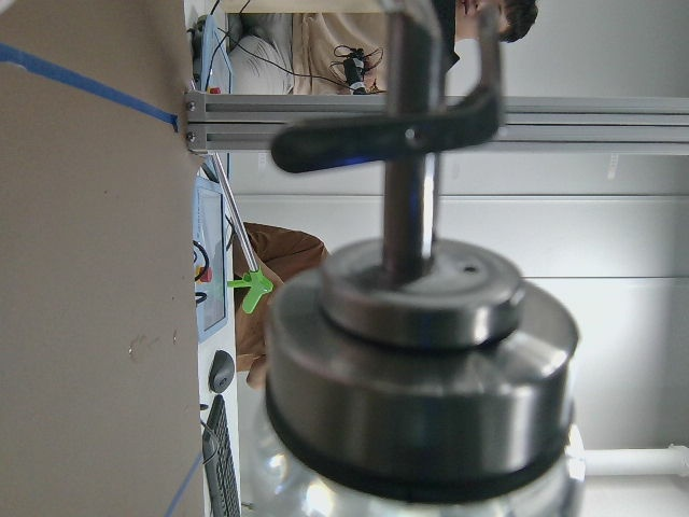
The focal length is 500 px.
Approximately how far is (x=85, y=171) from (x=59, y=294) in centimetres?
8.8

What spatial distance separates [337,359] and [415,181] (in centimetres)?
6.6

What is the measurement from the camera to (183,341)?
557 millimetres

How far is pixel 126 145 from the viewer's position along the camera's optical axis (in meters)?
0.408

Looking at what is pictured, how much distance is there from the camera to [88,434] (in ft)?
1.139

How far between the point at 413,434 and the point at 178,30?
20.55 inches

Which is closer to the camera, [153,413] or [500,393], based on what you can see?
[500,393]

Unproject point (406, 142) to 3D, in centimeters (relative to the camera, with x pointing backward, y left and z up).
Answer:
(-16.3, -2.0, 3.7)

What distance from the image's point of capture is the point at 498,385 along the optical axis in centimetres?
15.7

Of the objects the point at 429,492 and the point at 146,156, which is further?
the point at 146,156

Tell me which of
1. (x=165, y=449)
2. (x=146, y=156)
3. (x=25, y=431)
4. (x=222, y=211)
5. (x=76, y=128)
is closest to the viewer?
(x=25, y=431)

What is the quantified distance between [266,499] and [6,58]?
257 mm

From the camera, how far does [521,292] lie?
18.8 centimetres

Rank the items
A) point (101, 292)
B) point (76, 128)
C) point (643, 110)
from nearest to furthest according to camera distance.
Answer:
point (76, 128) → point (101, 292) → point (643, 110)

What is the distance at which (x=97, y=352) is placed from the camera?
1.185 ft

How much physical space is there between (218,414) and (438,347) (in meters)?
1.003

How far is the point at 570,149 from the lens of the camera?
1.831ft

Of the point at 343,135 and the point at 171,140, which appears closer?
the point at 343,135

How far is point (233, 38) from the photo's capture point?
4.898 ft

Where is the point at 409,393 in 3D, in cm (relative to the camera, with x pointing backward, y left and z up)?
(-15.2, -2.0, -4.2)

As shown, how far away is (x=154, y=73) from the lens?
0.467 metres

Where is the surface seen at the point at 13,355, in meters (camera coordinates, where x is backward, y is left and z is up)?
(-0.267, 0.179, -0.053)

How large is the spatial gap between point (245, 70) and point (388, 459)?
132.7cm
